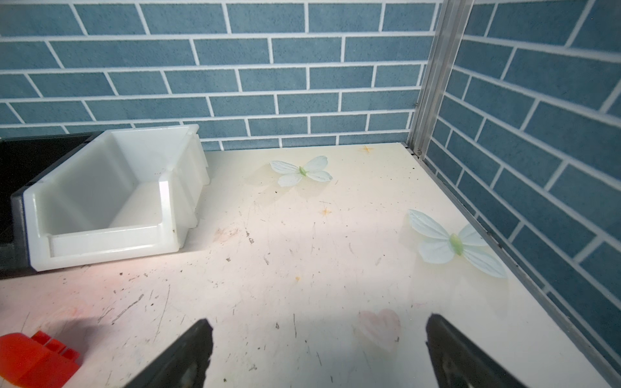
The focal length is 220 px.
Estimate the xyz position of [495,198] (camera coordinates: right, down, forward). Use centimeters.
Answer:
(28.4, -0.4, 34.1)

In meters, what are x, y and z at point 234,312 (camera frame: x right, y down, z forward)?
(-0.073, 0.097, 0.202)

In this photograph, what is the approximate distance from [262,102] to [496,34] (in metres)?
0.39

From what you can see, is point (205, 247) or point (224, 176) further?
point (224, 176)

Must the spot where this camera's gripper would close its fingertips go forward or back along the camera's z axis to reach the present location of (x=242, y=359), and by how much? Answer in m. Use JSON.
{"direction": "forward", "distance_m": 0.079}

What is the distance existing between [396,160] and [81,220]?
0.46 metres

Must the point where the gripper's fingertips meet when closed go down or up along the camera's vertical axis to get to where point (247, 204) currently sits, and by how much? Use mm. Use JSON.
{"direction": "up", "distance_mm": 45}

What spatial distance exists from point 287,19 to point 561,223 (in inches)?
18.22

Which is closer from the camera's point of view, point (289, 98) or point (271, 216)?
point (271, 216)

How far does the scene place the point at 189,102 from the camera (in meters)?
0.42

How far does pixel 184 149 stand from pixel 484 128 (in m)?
0.44

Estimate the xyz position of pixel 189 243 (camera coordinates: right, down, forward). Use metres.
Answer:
(-0.150, 0.048, 0.264)

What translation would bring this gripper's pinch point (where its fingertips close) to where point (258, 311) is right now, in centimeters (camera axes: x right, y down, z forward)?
(-5.2, 4.5, 10.8)

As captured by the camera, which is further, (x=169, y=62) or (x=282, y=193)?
(x=169, y=62)

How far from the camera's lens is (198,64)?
38.8cm

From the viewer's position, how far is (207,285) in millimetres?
223

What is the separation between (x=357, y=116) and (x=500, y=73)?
0.22 m

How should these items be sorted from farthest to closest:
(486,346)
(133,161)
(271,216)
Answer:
(133,161) → (271,216) → (486,346)

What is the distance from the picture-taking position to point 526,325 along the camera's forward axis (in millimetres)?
194

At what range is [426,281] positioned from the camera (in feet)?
0.74

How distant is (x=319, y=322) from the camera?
0.643 feet

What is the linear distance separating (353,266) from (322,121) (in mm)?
308

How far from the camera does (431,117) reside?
0.45 m

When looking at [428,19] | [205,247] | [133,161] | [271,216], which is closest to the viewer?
[205,247]

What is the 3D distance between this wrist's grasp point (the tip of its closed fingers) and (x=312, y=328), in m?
0.11

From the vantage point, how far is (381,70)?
0.40 metres

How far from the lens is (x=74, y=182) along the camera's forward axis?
0.24 meters
